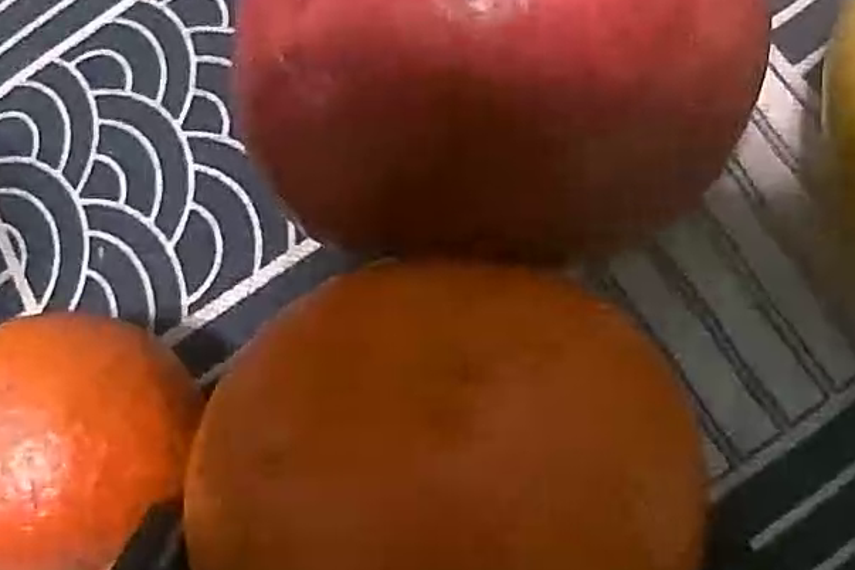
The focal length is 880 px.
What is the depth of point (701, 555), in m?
0.099
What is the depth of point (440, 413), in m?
0.090
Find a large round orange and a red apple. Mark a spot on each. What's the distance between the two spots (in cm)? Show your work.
Large round orange: at (445, 502), depth: about 8.7 cm
Red apple: at (501, 10), depth: about 9.1 cm
Offset across the image: about 5.2 cm
Depth offset = 9.1 - 8.7 = 0.4 cm
Straight-line distance = sqrt(offset across the image^2 + depth offset^2) = sqrt(5.2^2 + 0.4^2) = 5.2 cm
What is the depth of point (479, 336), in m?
0.095
